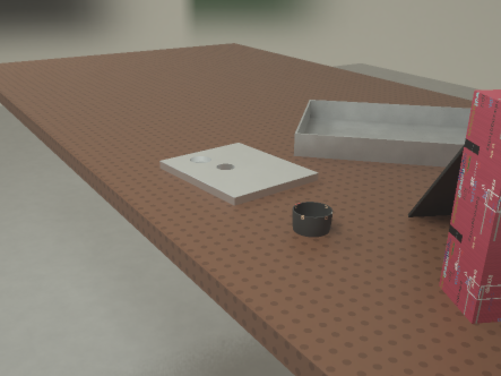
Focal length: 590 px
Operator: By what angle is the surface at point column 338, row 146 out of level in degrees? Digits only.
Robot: 90
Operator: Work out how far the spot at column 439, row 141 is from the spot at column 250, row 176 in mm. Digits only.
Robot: 354
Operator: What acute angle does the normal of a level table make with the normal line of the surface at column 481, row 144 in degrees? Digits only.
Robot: 90
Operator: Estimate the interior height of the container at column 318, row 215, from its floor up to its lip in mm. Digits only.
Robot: 18
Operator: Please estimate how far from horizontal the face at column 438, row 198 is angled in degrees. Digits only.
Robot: 50
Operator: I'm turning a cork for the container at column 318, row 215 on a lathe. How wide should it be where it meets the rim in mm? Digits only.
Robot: 40
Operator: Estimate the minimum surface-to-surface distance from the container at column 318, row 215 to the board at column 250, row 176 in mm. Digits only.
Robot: 80
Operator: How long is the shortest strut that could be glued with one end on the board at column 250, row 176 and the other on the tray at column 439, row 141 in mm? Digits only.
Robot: 44
